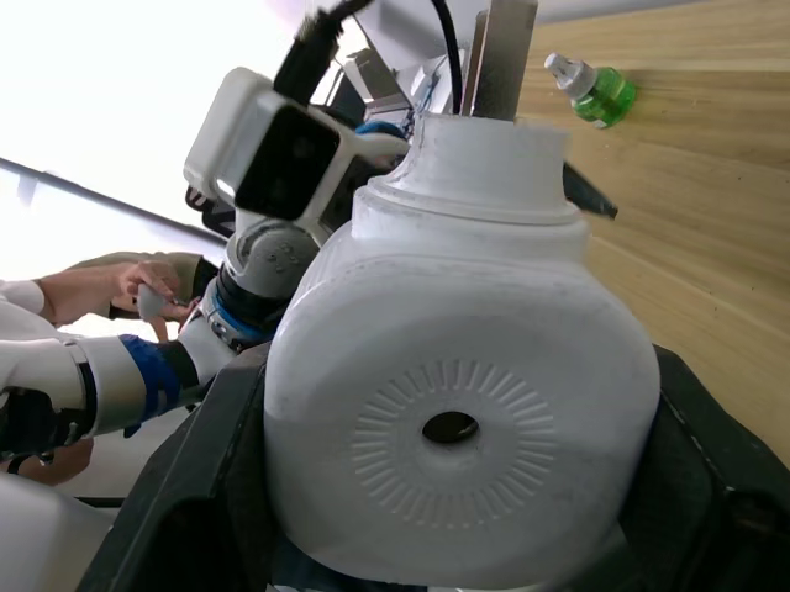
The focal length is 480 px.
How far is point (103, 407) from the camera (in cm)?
30.0
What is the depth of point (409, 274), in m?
0.062
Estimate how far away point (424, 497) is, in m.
0.074
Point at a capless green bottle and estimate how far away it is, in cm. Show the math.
Location: (601, 95)
Endpoints: (553, 53), (624, 116)
Size in pixels = sqrt((624 - 553)^2 + (116 - 53)^2) = 95 px
Actual size: about 8.0 cm
Distance from the camera = focal length * actual size / size in pixels = 480 * 8.0 / 95 = 40.4 cm
